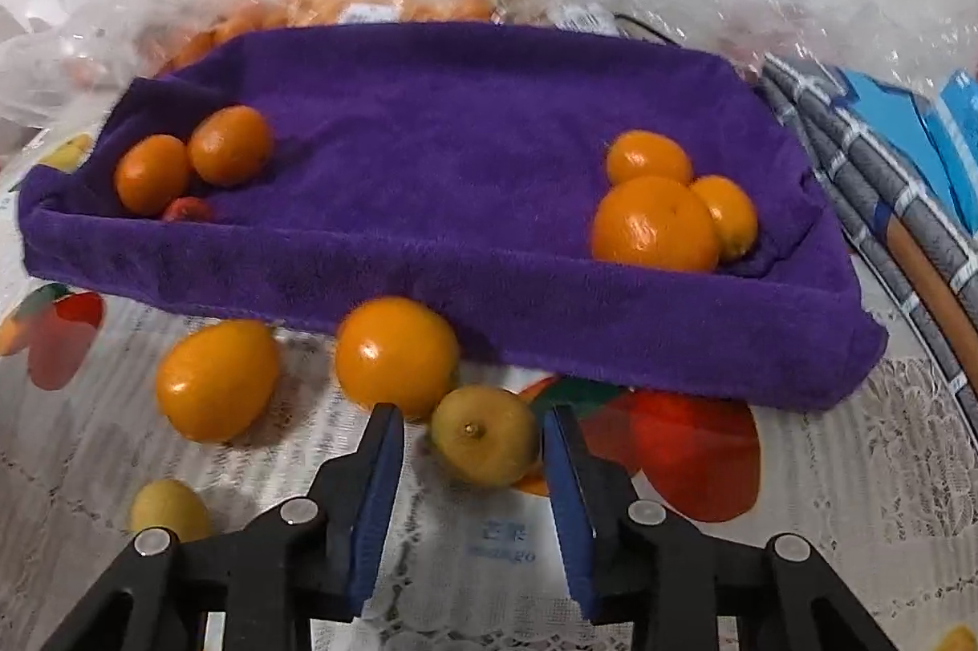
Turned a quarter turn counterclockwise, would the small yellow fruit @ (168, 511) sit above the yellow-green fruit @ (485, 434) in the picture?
No
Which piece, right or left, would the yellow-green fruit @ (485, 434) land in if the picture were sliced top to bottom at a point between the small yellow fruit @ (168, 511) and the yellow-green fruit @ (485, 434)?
Right
